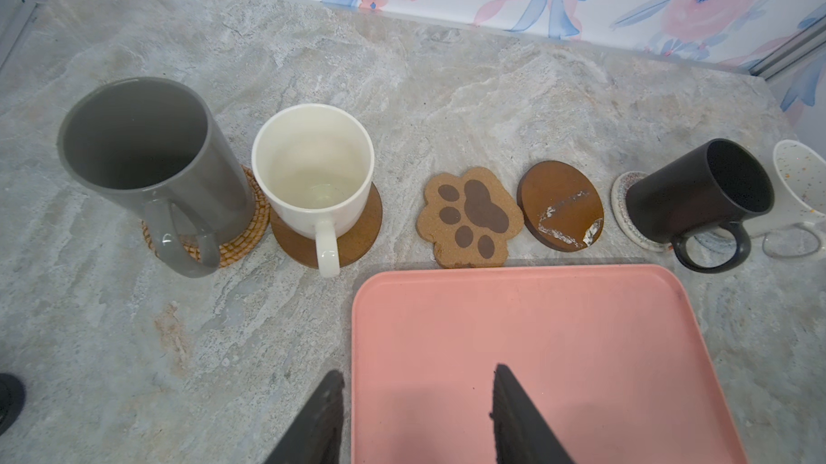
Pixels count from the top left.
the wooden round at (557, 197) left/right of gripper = Right
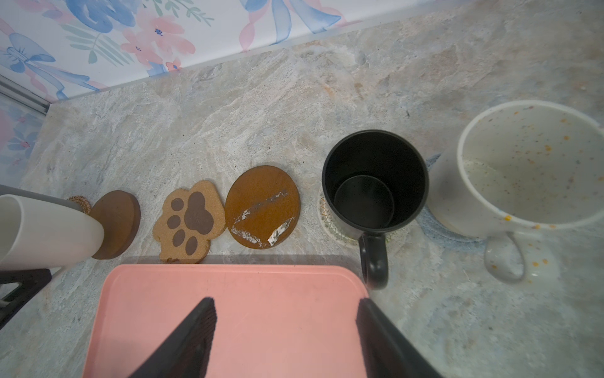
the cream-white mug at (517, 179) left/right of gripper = Right
